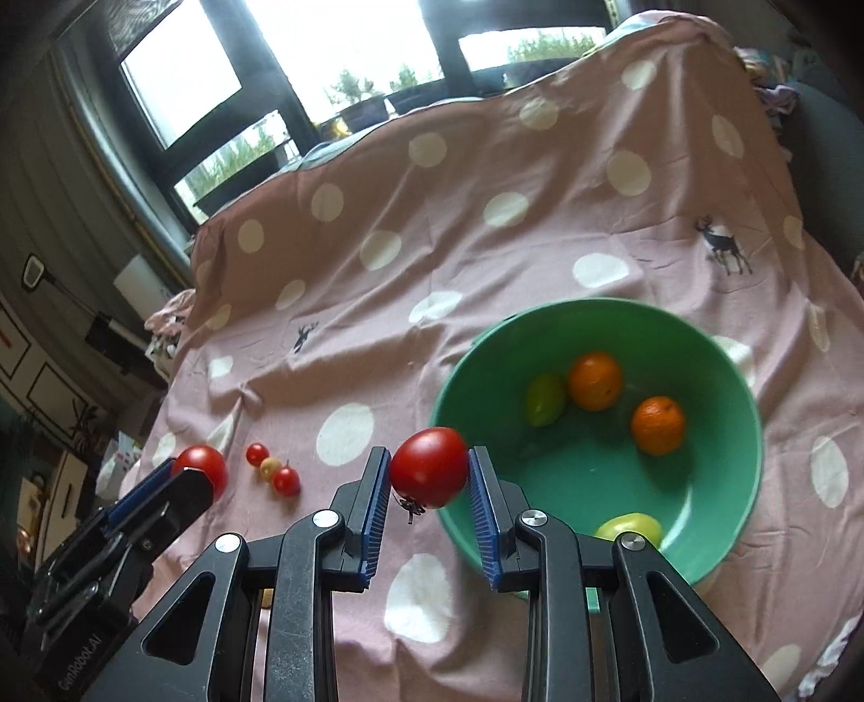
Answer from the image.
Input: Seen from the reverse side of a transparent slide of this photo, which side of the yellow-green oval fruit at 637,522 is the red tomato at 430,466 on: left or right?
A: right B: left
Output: A
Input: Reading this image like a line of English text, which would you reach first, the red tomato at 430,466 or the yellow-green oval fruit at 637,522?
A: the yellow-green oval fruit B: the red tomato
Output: B
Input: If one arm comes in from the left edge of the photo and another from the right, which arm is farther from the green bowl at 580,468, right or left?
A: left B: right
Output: A
